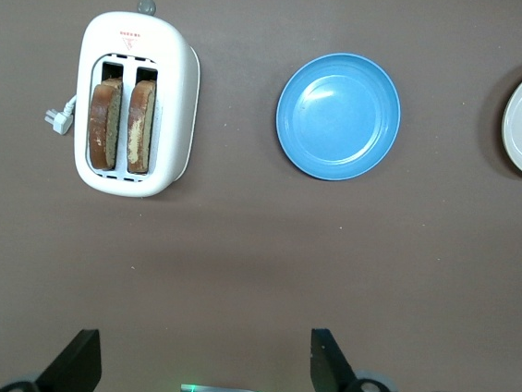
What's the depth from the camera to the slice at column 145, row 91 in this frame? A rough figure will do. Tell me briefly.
Looks like 0.39 metres.

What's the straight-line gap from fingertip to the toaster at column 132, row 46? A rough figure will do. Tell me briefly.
Approximately 0.36 metres.

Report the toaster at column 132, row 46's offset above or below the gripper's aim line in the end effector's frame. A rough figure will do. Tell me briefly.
Move 0.22 metres up.

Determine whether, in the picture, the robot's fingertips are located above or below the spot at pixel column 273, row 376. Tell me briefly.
In the picture, the robot's fingertips are above the spot at pixel column 273, row 376.

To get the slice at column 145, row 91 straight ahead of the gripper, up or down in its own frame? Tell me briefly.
You'd move up.

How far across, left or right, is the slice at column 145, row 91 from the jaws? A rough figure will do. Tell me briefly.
About 0.08 metres left, I think.

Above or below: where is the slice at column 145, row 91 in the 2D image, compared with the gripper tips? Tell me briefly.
The slice at column 145, row 91 appears above the gripper tips in the 2D image.

